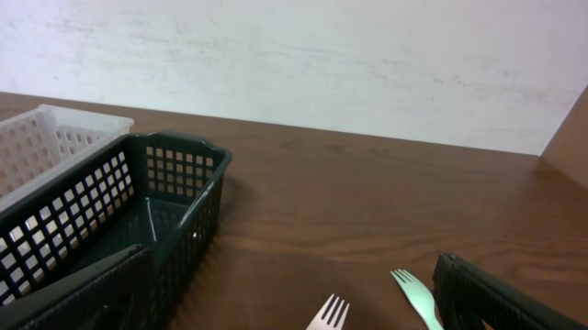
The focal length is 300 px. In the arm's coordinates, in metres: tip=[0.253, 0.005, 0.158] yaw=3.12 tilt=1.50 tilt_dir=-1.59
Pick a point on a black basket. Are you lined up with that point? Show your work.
Black basket: at (135, 196)
Where the gripper would land if it went straight down: below the image
Error right in the image ~ -0.181 m
Error up in the image ~ 0.225 m
Image right, in the arm's axes = (cos(yaw), sin(yaw)) = (cos(3.12), sin(3.12)) = (-1.000, 0.022)
Image up, in the arm's axes = (-sin(yaw), cos(yaw)) = (-0.022, -1.000)
Move = error right * image right + error up * image up = -0.181 * (-1.000, 0.022) + 0.225 * (-0.022, -1.000) = (0.176, -0.229) m
New position = tip + move = (0.253, 0.005) + (0.176, -0.229) = (0.429, -0.224) m
Distance to move = sqrt(0.176**2 + (-0.229)**2) = 0.289 m
Lined up (within 0.02 m)? 0.289 >= 0.02, so no
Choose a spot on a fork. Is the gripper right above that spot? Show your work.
Fork: at (419, 296)
Where the gripper would land if it went straight down: below the image
Error right in the image ~ 0.134 m
Error up in the image ~ 0.124 m
Image right, in the arm's axes = (cos(yaw), sin(yaw)) = (cos(3.12), sin(3.12)) = (-1.000, 0.022)
Image up, in the arm's axes = (-sin(yaw), cos(yaw)) = (-0.022, -1.000)
Move = error right * image right + error up * image up = 0.134 * (-1.000, 0.022) + 0.124 * (-0.022, -1.000) = (-0.137, -0.121) m
New position = tip + move = (0.253, 0.005) + (-0.137, -0.121) = (0.116, -0.116) m
Distance to move = sqrt((-0.137)**2 + (-0.121)**2) = 0.183 m
Lined up (within 0.02 m)? 0.183 >= 0.02, so no
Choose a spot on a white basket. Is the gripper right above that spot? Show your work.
White basket: at (51, 136)
Where the gripper would land if it went straight down: below the image
Error right in the image ~ -0.286 m
Error up in the image ~ 0.257 m
Image right, in the arm's axes = (cos(yaw), sin(yaw)) = (cos(3.12), sin(3.12)) = (-1.000, 0.022)
Image up, in the arm's axes = (-sin(yaw), cos(yaw)) = (-0.022, -1.000)
Move = error right * image right + error up * image up = -0.286 * (-1.000, 0.022) + 0.257 * (-0.022, -1.000) = (0.280, -0.263) m
New position = tip + move = (0.253, 0.005) + (0.280, -0.263) = (0.533, -0.258) m
Distance to move = sqrt(0.280**2 + (-0.263)**2) = 0.384 m
Lined up (within 0.02 m)? 0.384 >= 0.02, so no
